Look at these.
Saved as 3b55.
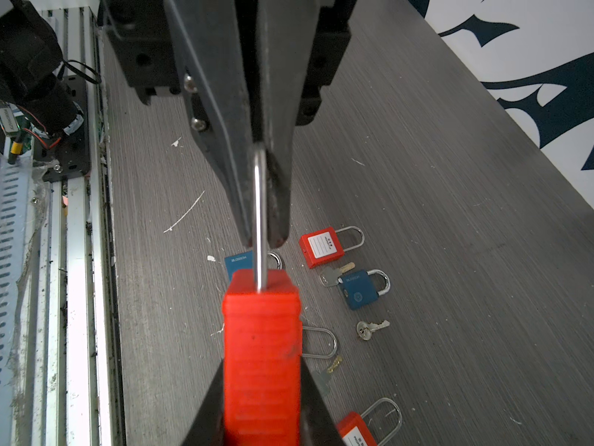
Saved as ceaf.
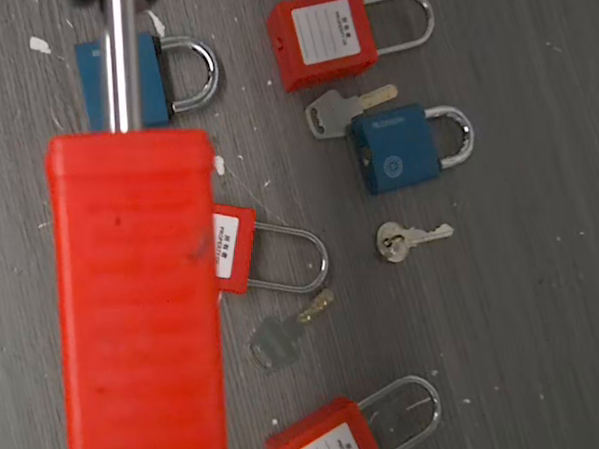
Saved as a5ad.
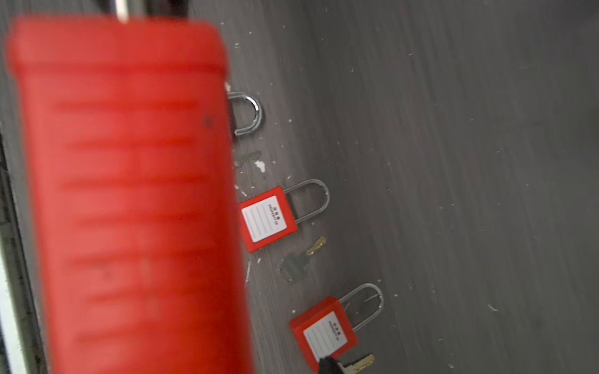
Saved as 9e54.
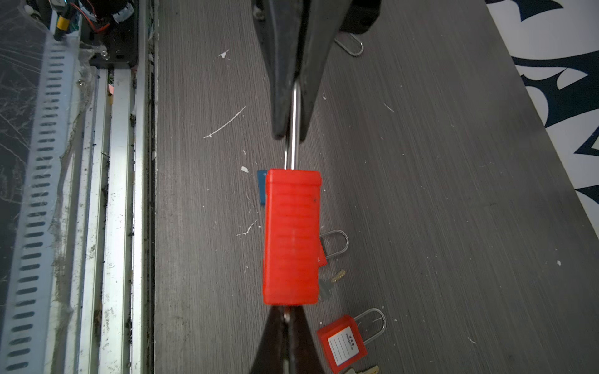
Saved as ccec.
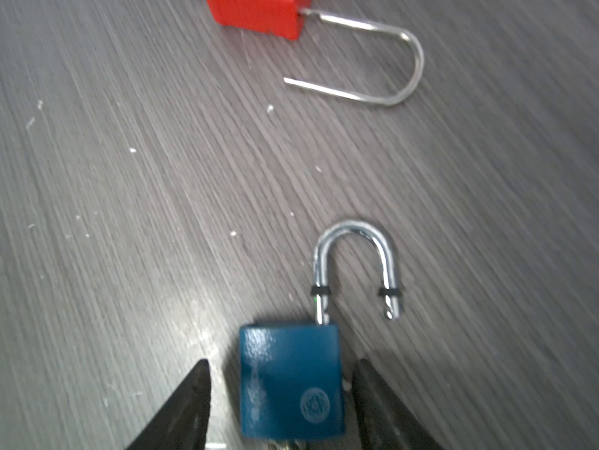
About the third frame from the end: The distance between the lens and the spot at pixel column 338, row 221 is 0.271 m.
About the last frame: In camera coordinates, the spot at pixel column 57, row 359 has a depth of 0.111 m.
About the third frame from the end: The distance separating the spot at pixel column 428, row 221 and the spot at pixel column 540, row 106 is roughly 0.201 m.
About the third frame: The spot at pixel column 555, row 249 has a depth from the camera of 0.347 m.
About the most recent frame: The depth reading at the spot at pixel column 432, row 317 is 0.101 m.
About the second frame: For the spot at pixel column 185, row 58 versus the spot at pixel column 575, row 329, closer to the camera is the spot at pixel column 185, row 58.
